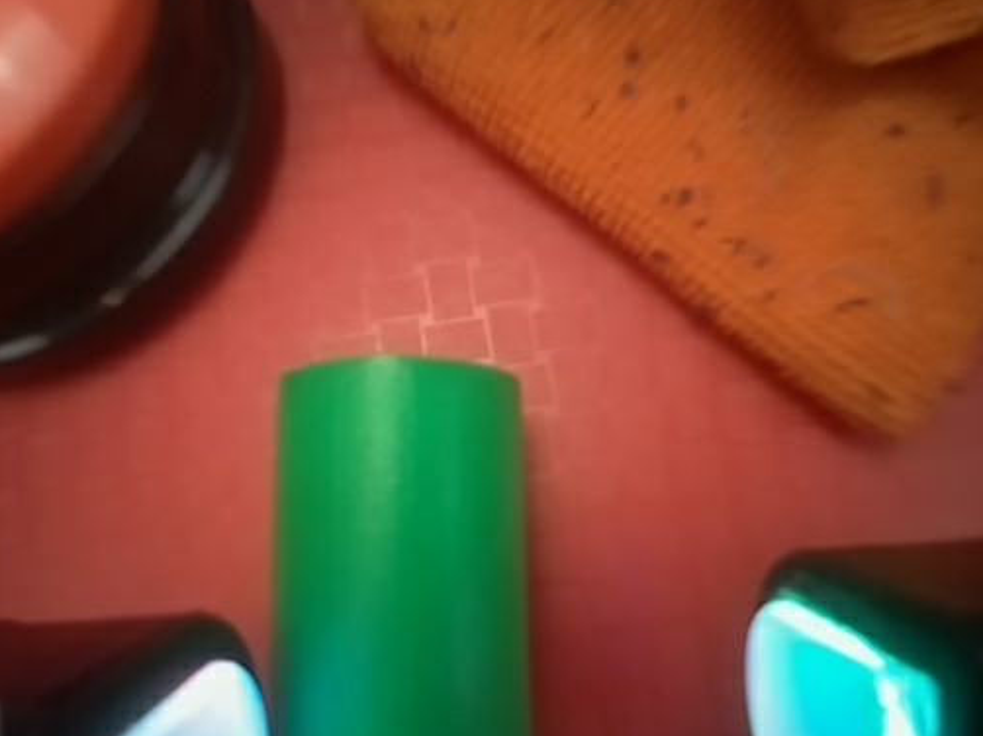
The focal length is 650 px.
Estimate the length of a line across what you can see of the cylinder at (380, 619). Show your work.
Real size ≈ 2.8 cm
Edge pixels: (277, 619), (525, 619)
Size in the image = 525 - 277 = 248 px
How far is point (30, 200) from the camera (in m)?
0.075
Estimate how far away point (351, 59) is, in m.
0.107
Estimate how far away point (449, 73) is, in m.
0.095
